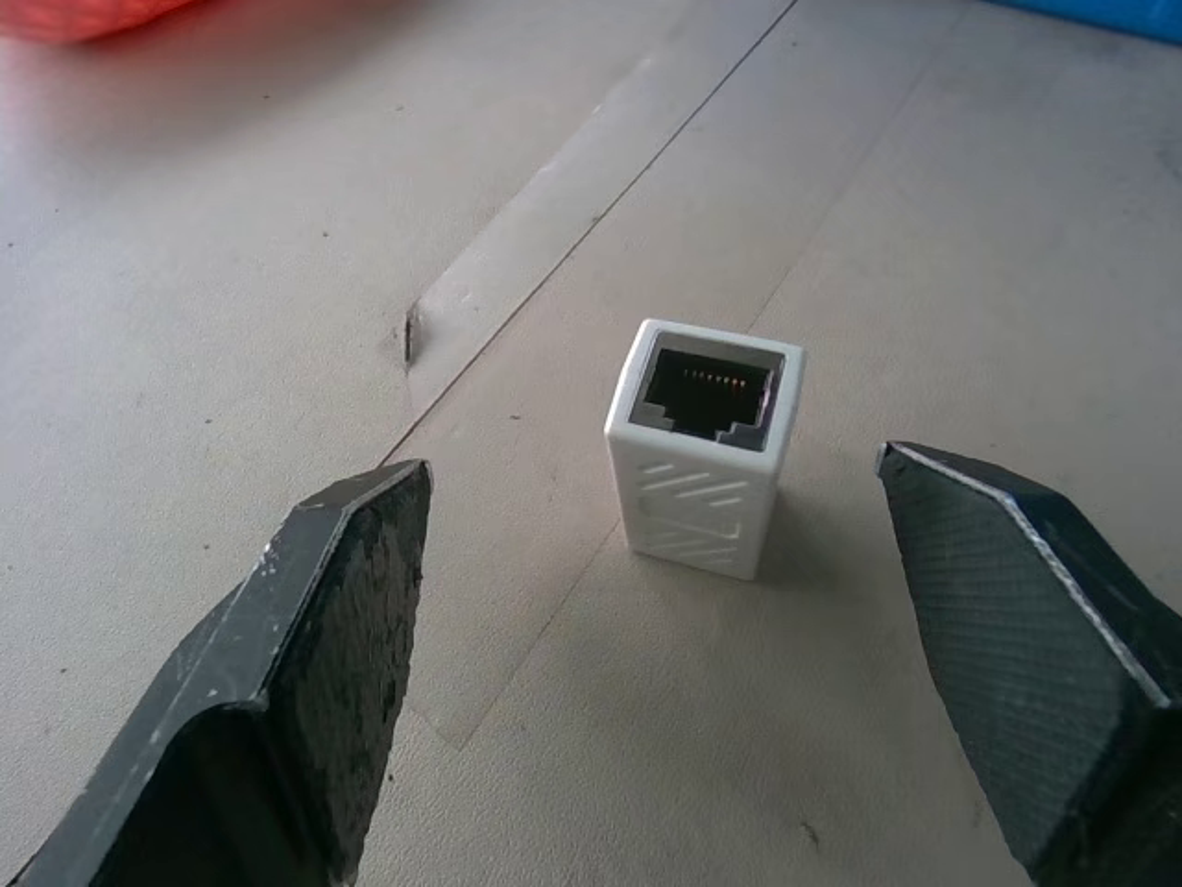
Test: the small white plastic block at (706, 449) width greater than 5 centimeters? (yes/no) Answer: no
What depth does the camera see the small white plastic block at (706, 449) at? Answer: 9.2 centimeters
